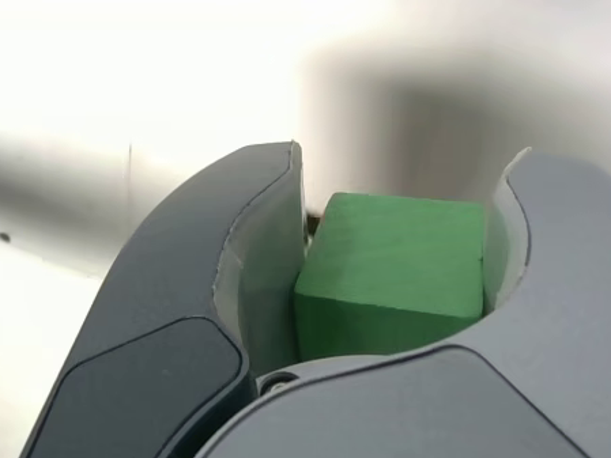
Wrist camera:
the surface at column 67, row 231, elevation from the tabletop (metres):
0.000
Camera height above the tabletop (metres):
0.211
